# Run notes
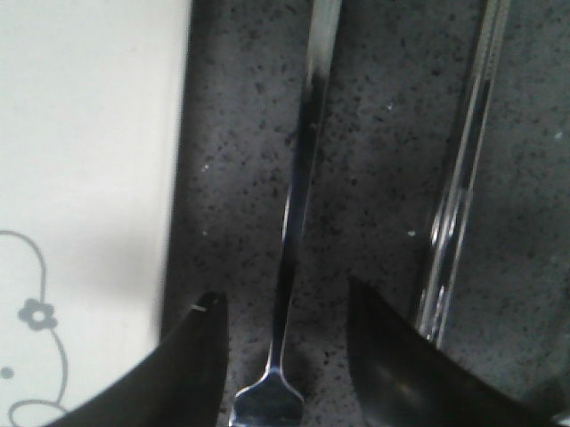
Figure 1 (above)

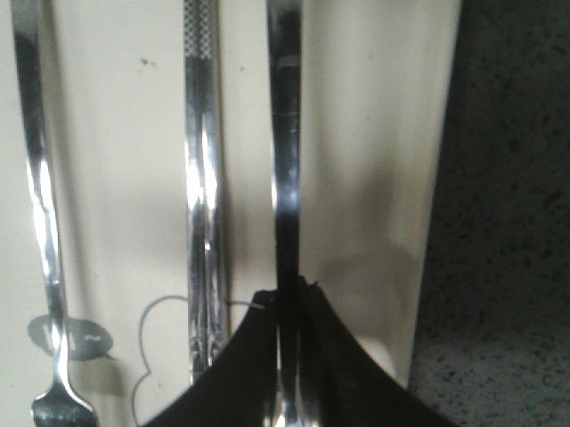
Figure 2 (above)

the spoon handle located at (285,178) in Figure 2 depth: 0.10 m
